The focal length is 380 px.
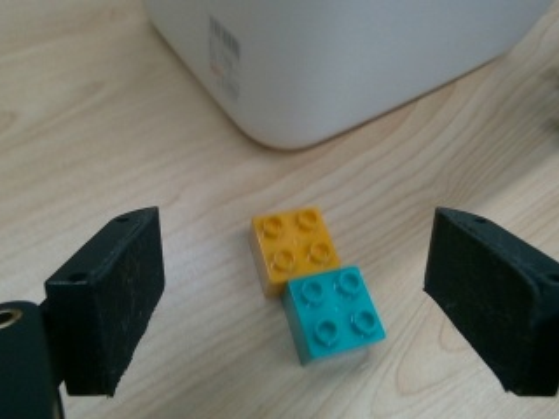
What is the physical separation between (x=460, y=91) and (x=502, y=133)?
41mm

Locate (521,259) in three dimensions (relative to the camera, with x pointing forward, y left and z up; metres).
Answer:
(0.074, -0.046, -0.009)

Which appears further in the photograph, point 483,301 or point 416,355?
point 416,355

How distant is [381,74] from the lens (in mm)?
187

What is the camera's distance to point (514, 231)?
8.32 inches

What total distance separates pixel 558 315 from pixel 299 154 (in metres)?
0.160

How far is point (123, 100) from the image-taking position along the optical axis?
0.215 m

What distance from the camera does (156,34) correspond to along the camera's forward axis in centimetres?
25.0

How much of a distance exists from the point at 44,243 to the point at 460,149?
0.235 meters

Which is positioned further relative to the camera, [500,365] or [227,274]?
[227,274]

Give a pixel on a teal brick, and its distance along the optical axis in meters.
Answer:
(334,313), 0.151 meters

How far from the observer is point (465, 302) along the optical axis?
87 millimetres

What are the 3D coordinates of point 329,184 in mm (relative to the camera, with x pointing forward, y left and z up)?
(208, -27, 14)

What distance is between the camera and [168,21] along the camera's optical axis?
21.0 cm

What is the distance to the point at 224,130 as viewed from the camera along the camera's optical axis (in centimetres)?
21.6

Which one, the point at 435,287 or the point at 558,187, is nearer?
the point at 435,287

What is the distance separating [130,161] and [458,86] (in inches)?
8.87

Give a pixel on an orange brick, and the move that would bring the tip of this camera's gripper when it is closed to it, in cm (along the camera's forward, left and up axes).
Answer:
(294, 245), offset (4.9, -0.3, -0.8)

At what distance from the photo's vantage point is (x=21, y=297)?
5.94 inches
